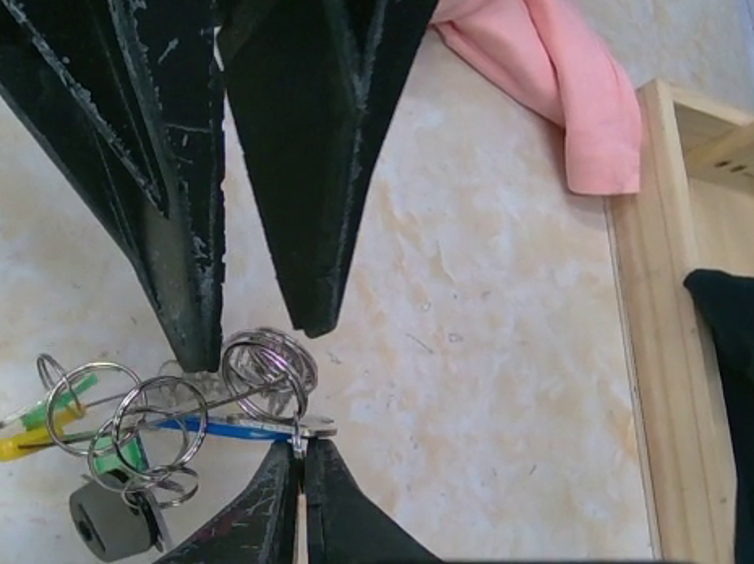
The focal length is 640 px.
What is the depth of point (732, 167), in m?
0.488
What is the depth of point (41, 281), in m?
0.259
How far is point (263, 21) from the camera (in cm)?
13.2
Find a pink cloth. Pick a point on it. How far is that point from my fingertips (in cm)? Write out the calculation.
Where the fingertips would meet: at (308, 451), depth ≈ 14.9 cm
Pink cloth: at (513, 26), depth ≈ 38.9 cm
Ahead = object depth − fingertip depth = 38.9 − 14.9 = 24.0 cm
Right of the fingertips ≈ 12.1 cm
Down from the fingertips ≈ -22.9 cm
Straight-line distance = √(ahead² + right² + down²) = √(24.0² + 12.1² + (-22.9)²) = 35.3 cm
